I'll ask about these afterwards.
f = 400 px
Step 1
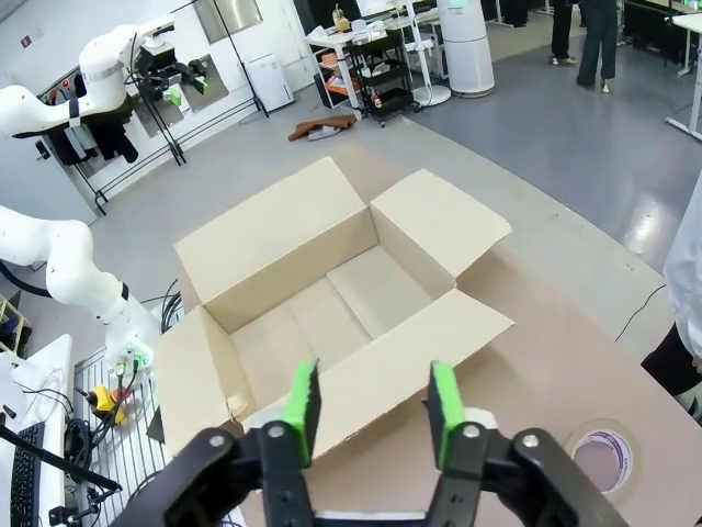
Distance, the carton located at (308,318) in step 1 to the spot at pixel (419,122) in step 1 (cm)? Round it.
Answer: 260
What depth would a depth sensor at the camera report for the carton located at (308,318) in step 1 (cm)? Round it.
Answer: 70
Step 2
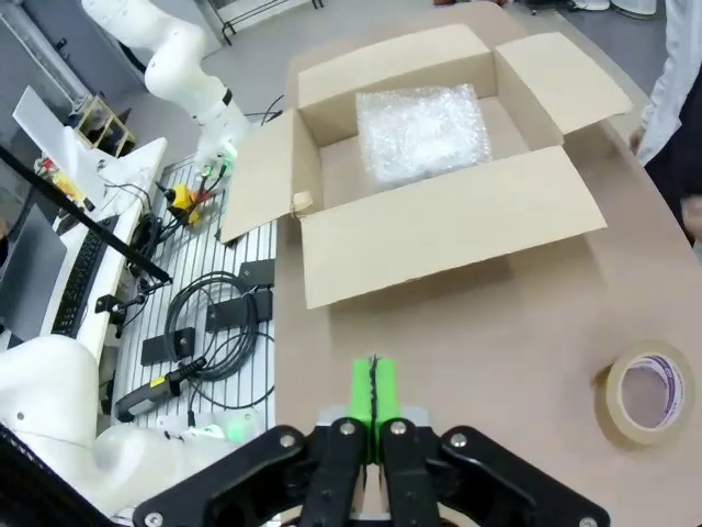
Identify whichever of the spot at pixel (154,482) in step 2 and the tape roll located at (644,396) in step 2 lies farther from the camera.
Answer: spot at pixel (154,482) in step 2
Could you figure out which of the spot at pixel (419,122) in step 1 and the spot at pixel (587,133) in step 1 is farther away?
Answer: spot at pixel (419,122) in step 1
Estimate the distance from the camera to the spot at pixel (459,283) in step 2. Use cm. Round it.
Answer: 48
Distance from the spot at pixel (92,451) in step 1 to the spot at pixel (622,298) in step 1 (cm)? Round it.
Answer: 199
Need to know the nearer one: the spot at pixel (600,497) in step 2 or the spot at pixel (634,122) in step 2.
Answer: spot at pixel (600,497) in step 2
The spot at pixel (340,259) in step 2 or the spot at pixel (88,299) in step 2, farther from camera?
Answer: spot at pixel (88,299) in step 2
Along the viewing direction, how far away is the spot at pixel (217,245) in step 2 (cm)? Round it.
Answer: 89
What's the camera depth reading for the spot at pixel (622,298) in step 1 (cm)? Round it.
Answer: 143
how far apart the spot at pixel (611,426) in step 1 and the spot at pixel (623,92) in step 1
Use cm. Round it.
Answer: 345
